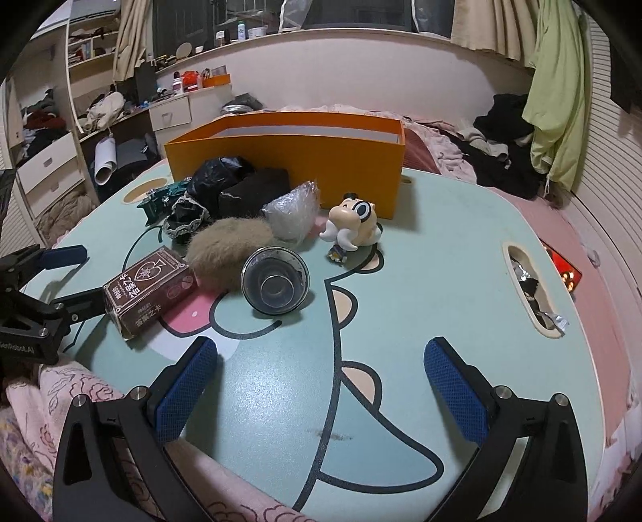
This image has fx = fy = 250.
So how far away from us is the point at x=366, y=460 in this picture?
a: 1.5 in b: 2.9 in
b

What's the range from the camera to the point at x=181, y=287?
a: 2.6 in b: 5.0 in c: 1.4 in
b

Which one is closer to the lens, the point at x=201, y=233 or the point at x=165, y=191, in this image?
a: the point at x=165, y=191 b: the point at x=201, y=233
b

How far back from the lens is the point at x=439, y=363?
a: 2.3 in b: 3.5 in
b

Which has the lower depth value, the point at x=298, y=323 or the point at x=246, y=467?
a: the point at x=298, y=323 b: the point at x=246, y=467
b

